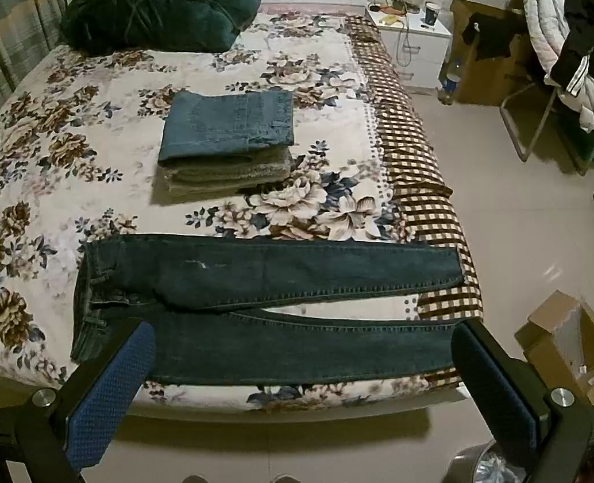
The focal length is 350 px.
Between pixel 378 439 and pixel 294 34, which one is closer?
pixel 378 439

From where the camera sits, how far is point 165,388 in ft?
2.117

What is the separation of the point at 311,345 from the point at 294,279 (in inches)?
5.59

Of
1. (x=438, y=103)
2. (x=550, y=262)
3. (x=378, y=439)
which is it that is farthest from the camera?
(x=438, y=103)

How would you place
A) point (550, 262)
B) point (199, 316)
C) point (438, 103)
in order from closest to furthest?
point (199, 316) < point (550, 262) < point (438, 103)

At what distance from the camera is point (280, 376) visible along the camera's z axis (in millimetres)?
657

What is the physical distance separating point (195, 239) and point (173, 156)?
191 millimetres

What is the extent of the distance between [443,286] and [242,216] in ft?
1.601

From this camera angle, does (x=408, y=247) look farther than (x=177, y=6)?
No

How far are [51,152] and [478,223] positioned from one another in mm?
1725

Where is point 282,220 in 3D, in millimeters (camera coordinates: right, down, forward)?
(-32, -49, 819)

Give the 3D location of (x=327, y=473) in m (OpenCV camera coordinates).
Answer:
(0.090, 0.711, 0.912)

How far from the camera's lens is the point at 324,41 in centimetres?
135.7

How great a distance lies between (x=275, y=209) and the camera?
836mm

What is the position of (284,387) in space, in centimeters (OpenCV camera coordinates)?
(-2.6, 28.6, 65.3)

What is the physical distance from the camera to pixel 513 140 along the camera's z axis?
177.3 centimetres

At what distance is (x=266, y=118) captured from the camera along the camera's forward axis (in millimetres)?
788

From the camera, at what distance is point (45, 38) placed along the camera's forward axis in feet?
4.648

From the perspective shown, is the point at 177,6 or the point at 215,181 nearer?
the point at 215,181

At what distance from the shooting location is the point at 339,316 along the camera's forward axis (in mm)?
711

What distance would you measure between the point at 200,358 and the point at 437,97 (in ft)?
6.486

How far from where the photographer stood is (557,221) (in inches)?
57.99

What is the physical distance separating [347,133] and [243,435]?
96.4cm
